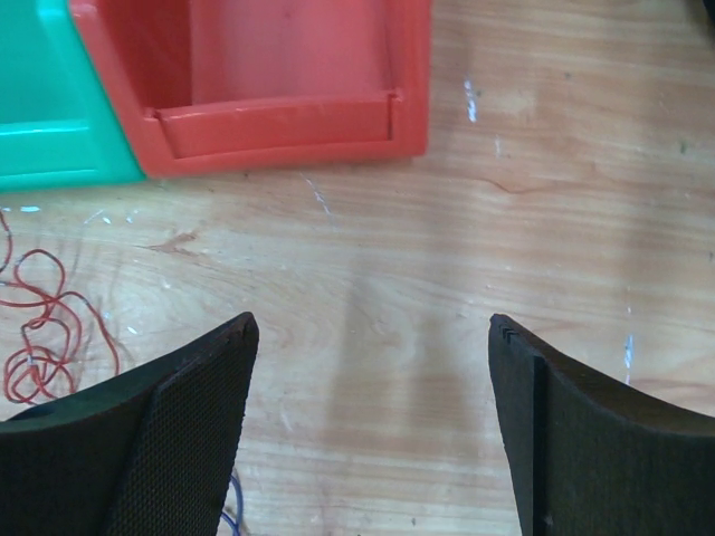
<question>I'd like to know the distance between the spot at pixel (385,192) and the red bin at (282,67). (in millimeters) Answer in JSON.</question>
<answer>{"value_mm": 82}</answer>
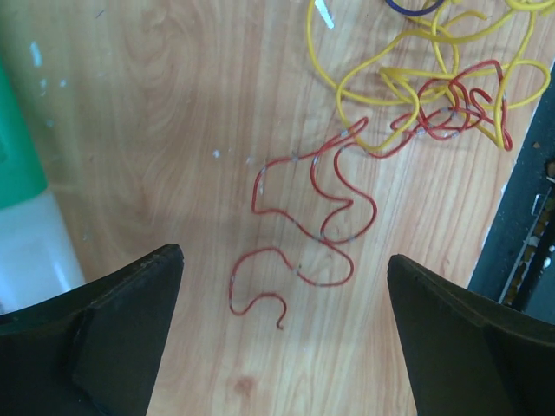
<question>I'd like to know the distance between the spot at pixel (487,251) and the spot at pixel (404,182). (in millimeters) Answer in JSON.</question>
<answer>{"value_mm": 81}</answer>
